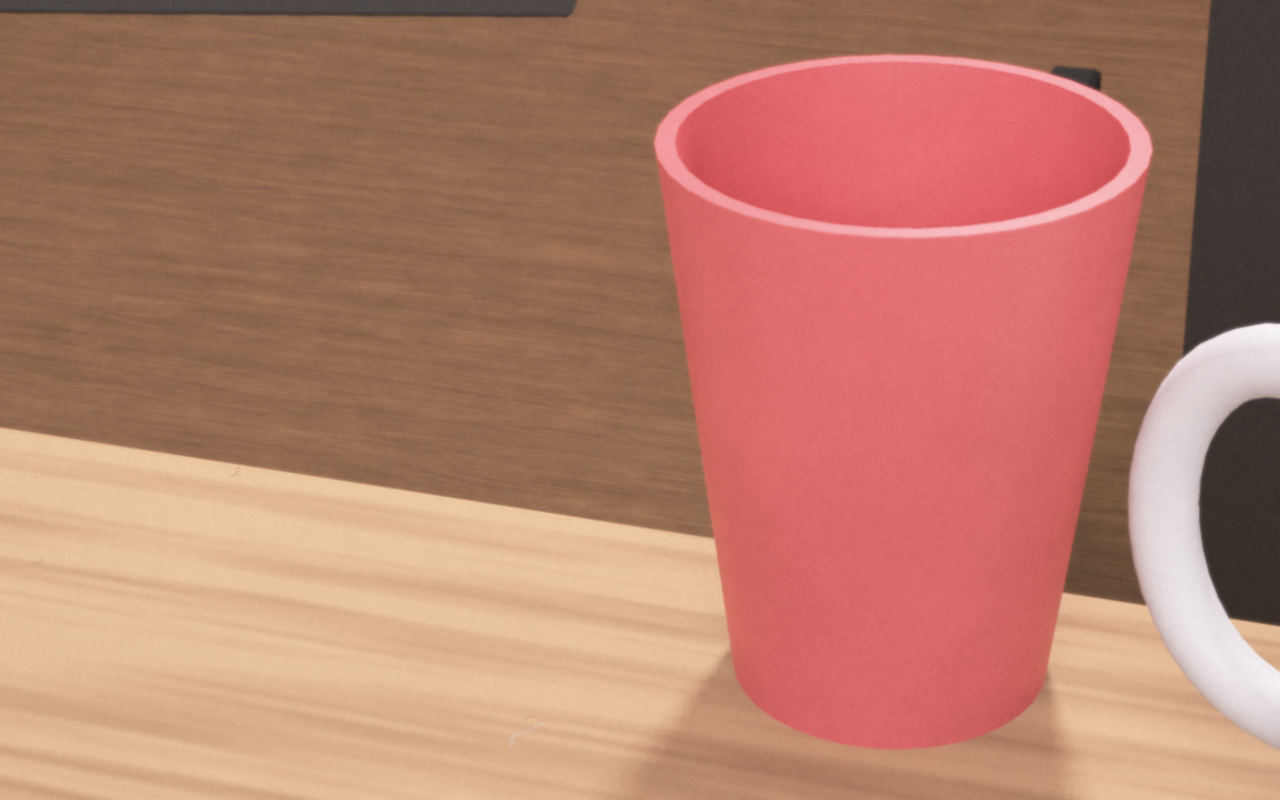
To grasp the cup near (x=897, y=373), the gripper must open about 6.3 cm.
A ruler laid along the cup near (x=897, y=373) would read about 10.9 cm.
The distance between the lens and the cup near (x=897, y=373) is 37.1 cm.
